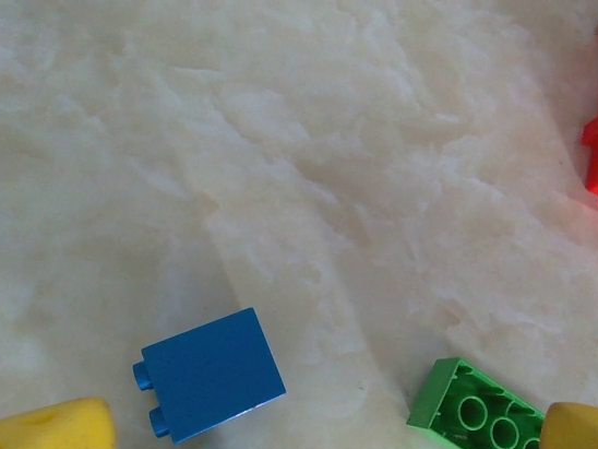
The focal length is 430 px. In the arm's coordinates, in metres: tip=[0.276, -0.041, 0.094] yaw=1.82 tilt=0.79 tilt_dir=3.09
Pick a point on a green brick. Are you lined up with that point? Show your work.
Green brick: pixel (485, 421)
Where the gripper would land, going straight down: (267, 409)
Error right in the picture ≈ 0.082 m
Error up in the picture ≈ -0.004 m
Picture right, in the arm's axes = (cos(yaw), sin(yaw)) = (cos(1.82), sin(1.82)) = (-0.247, 0.969)
Picture up, in the arm's axes = (-sin(yaw), cos(yaw)) = (-0.969, -0.247)
Move = error right × picture right + error up × picture up = 0.082 × (-0.247, 0.969) + (-0.004) × (-0.969, -0.247) = (-0.016, 0.080) m
Target = tip + move = (0.276, -0.041) + (-0.016, 0.080) = (0.260, 0.039) m
Length of the move = √((-0.016)² + 0.080²) = 0.082 m
Lined up (within 0.02 m)? 0.082 ≥ 0.02, so no
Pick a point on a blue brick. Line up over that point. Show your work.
Blue brick: pixel (210, 374)
Where the gripper would land, going straight down: (267, 409)
Error right in the picture ≈ -0.024 m
Error up in the picture ≈ 0.012 m
Picture right, in the arm's axes = (cos(yaw), sin(yaw)) = (cos(1.82), sin(1.82)) = (-0.247, 0.969)
Picture up, in the arm's axes = (-sin(yaw), cos(yaw)) = (-0.969, -0.247)
Move = error right × picture right + error up × picture up = -0.024 × (-0.247, 0.969) + 0.012 × (-0.969, -0.247) = (-0.006, -0.026) m
Target = tip + move = (0.276, -0.041) + (-0.006, -0.026) = (0.270, -0.067) m
Length of the move = √((-0.006)² + (-0.026)²) = 0.027 m
Lined up already (within 0.02 m)? 0.027 ≥ 0.02, so no
